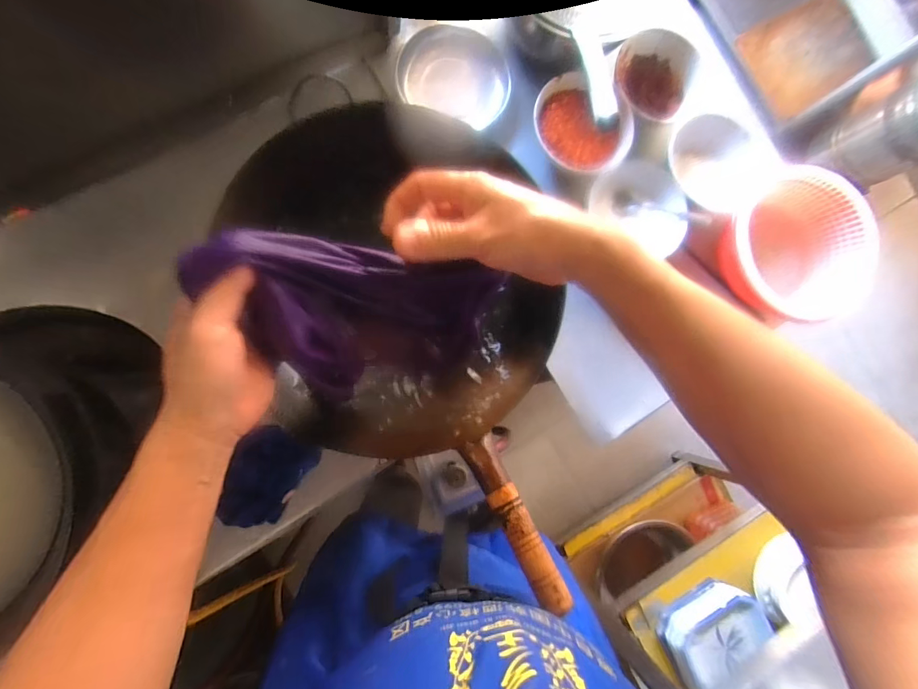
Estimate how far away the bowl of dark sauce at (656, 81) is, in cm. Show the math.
Opposite edges: (656, 28), (656, 122)
True size ≈ 15.6 cm
Size in pixels = 122 - 28 = 94 px
Focal length ≈ 420 px
Depth = focal length × true size / size in pixels = 420 × 15.6 / 94 = 69.7 cm
